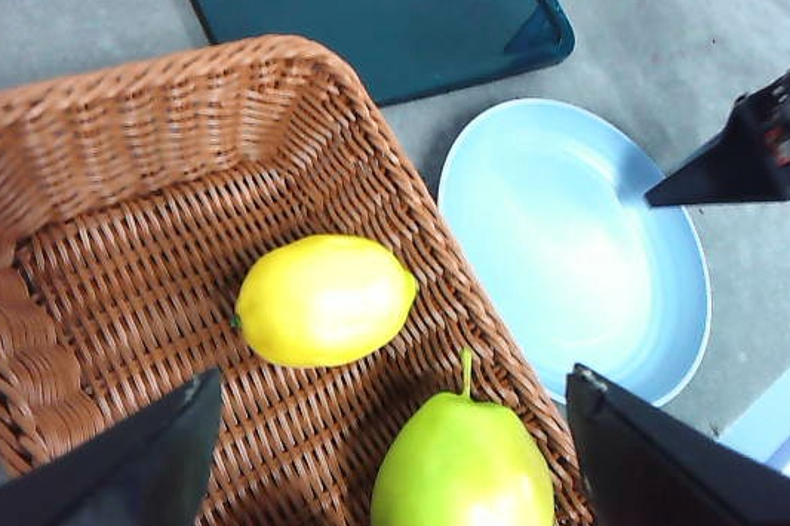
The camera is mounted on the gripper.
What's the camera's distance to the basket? 0.29m
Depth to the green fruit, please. 0.26m
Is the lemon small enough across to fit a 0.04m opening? nope
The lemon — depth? 0.27m
